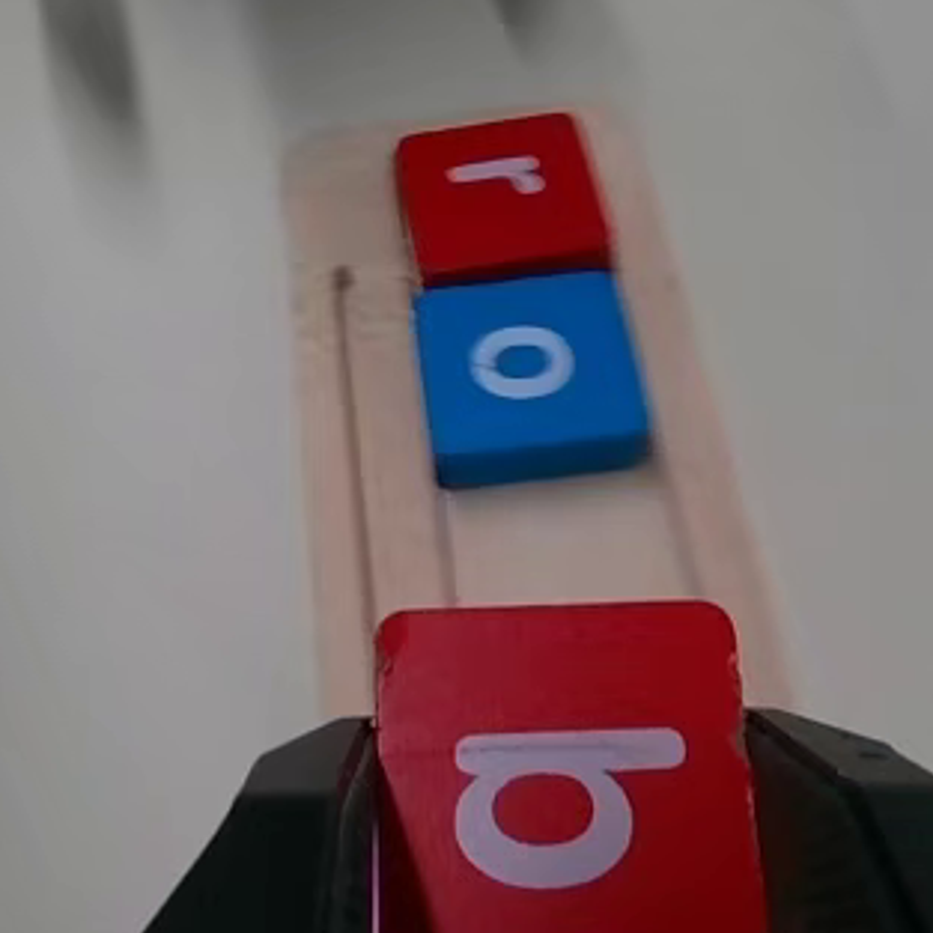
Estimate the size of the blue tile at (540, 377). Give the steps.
Actual size ≈ 2.8 cm
Edge pixels: (423, 392), (636, 365)
Apparent size = √((636 − 423)² + (392 − 365)²) = 215 px
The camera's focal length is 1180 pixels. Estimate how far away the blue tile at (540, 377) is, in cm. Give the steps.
Depth = focal length × actual size ÷ apparent size = 1180 × 2.8 ÷ 215 = 15.4 cm
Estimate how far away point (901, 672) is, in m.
0.145
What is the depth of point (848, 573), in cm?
15.1
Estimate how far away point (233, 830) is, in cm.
7.9
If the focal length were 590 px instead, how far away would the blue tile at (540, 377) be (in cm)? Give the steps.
Depth = focal length × actual size ÷ apparent size = 590 × 2.8 ÷ 215 = 7.7 cm
